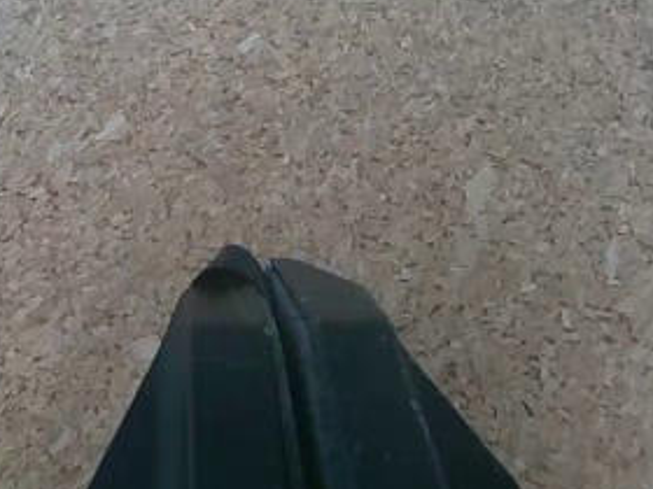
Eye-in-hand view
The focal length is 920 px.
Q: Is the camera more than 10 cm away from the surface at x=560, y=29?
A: yes
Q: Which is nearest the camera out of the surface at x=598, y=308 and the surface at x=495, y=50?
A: surface at x=598, y=308
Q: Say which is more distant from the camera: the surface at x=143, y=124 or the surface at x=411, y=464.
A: surface at x=143, y=124
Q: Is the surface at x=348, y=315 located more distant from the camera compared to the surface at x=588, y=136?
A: no
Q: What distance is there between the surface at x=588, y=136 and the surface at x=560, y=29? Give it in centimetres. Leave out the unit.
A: 2.2
